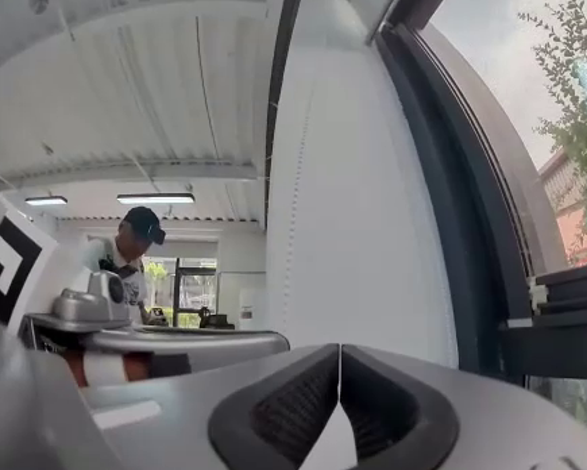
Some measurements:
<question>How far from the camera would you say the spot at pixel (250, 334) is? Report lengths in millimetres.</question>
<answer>105 millimetres</answer>
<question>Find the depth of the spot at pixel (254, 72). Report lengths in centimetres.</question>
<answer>149.3 centimetres</answer>
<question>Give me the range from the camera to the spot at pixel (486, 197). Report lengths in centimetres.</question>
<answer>19.2 centimetres</answer>
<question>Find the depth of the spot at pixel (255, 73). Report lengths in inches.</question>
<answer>59.2 inches</answer>
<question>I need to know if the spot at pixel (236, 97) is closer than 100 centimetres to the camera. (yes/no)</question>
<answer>No</answer>
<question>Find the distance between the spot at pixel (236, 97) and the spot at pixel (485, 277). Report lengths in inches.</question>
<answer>86.5 inches</answer>
